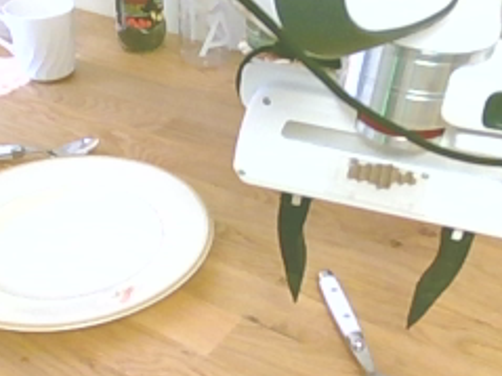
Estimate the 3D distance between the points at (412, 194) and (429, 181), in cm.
1.4
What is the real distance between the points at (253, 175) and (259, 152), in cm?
1.8
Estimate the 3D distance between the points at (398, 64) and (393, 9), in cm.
7.3
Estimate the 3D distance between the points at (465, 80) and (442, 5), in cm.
6.8
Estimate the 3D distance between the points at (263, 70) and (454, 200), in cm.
14.3
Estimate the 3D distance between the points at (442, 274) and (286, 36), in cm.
23.5
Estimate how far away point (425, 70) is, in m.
0.444
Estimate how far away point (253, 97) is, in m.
0.509
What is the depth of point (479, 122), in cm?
46.3
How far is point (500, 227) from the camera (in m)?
0.518
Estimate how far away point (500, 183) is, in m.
0.500
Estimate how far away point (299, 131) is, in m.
0.517
